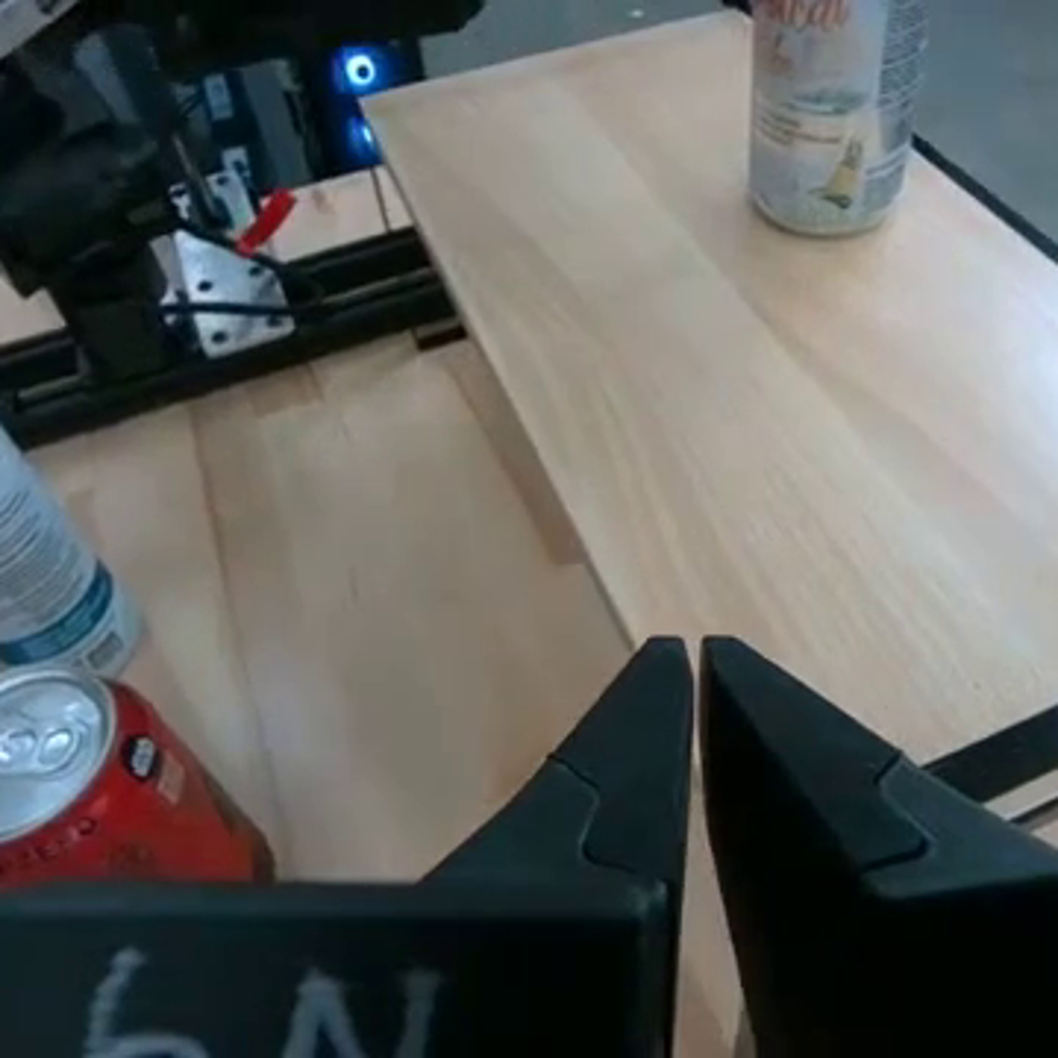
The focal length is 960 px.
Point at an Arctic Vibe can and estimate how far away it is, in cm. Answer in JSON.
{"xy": [853, 54], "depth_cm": 28.9}
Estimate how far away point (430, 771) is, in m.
0.380
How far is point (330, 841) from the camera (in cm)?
36.3
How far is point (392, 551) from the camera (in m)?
0.453
